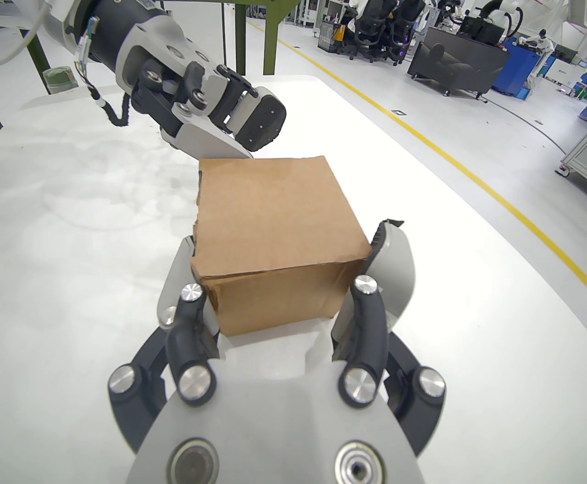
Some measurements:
The carton is roughly 8.1 cm across.
The camera depth at the carton is 11.1 cm.
